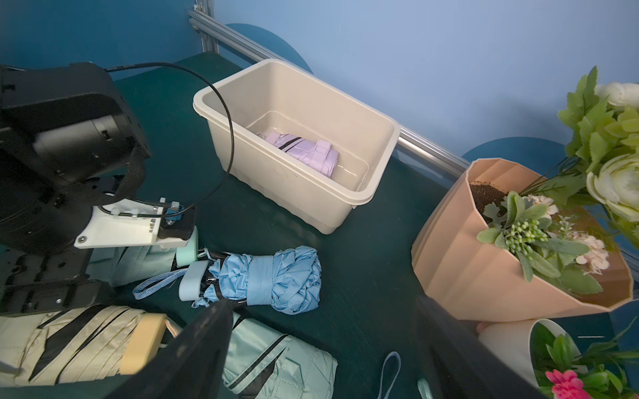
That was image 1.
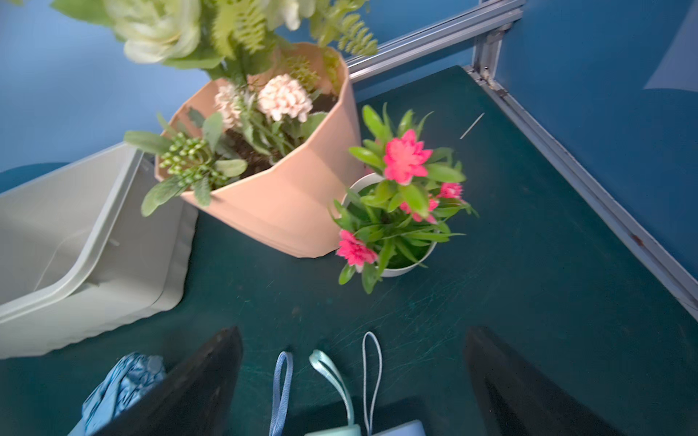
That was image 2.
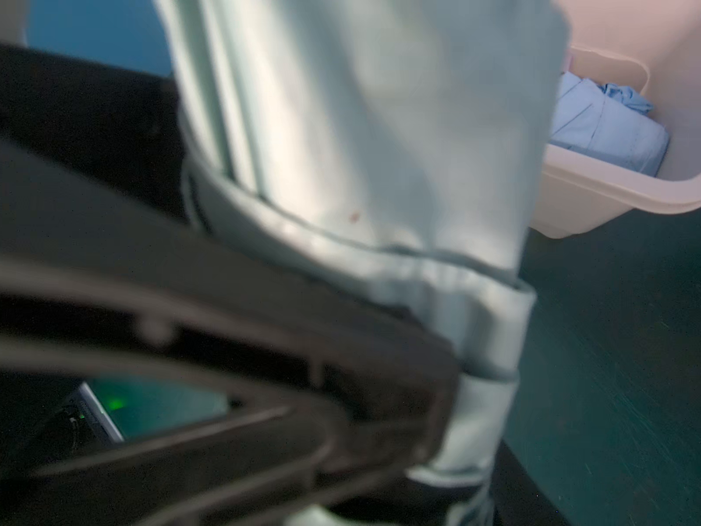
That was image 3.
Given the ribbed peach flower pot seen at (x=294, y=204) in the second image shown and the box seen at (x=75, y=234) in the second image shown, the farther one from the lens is the box.
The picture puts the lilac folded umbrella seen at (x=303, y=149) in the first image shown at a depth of 46.4 cm.
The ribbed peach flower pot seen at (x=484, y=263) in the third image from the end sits 26.6 cm from the camera.
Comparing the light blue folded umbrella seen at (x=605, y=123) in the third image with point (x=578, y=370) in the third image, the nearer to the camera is the light blue folded umbrella seen at (x=605, y=123) in the third image.
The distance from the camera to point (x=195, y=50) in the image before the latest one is 15.6 cm.
